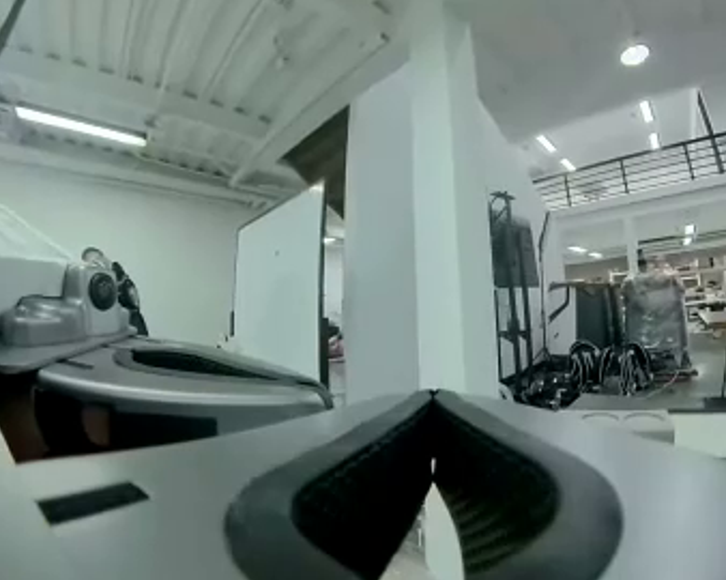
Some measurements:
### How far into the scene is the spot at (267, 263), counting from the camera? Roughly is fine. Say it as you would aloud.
one hundred seventy-six centimetres

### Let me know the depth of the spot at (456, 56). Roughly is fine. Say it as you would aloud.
one hundred eighteen centimetres

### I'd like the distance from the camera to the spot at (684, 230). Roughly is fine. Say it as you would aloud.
four hundred fifty-three centimetres

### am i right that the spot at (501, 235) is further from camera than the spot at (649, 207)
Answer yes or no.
no

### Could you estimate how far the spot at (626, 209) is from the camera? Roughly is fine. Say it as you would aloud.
four hundred seventy-seven centimetres

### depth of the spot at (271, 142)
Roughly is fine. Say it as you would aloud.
two hundred seventy-five centimetres

